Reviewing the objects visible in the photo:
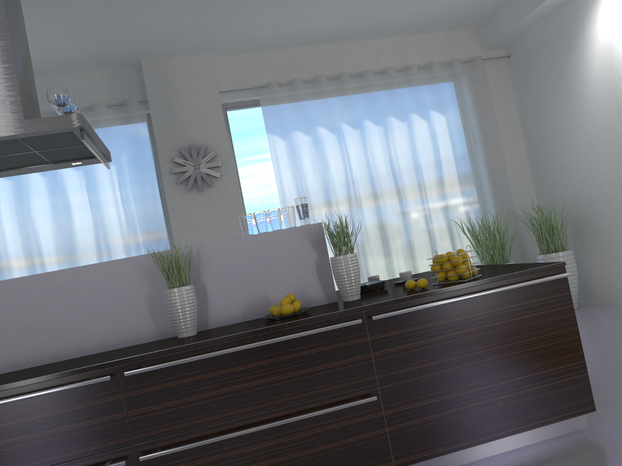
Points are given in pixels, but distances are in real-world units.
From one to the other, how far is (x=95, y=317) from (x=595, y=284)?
5284 millimetres

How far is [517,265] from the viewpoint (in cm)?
302

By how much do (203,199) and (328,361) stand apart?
11.8ft

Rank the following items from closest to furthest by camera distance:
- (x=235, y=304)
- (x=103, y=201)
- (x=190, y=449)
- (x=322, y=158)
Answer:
(x=190, y=449), (x=235, y=304), (x=103, y=201), (x=322, y=158)

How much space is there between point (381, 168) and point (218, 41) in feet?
7.41

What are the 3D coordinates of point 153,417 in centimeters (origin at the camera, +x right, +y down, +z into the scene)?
(-67, 78, 229)

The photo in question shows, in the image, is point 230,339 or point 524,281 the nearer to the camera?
point 230,339

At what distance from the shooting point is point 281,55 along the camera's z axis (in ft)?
20.2

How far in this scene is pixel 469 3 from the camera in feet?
19.3

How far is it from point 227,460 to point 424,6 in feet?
16.6

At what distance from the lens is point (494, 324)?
2.63 metres

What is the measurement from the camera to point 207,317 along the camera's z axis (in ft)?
9.25

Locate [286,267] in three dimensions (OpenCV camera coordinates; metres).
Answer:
(-0.13, 0.19, 2.93)

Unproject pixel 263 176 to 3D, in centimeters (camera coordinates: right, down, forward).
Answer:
(-54, -64, 613)

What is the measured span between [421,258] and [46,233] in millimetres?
4042

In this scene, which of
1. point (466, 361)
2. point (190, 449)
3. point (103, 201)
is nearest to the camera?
point (190, 449)

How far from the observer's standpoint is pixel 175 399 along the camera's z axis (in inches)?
90.8

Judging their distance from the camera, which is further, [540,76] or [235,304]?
[540,76]

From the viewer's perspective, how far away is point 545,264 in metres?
2.79

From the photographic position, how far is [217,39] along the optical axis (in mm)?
5542

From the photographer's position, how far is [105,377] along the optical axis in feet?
7.28

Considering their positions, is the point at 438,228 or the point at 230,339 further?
the point at 438,228

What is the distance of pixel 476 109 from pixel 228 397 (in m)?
5.31
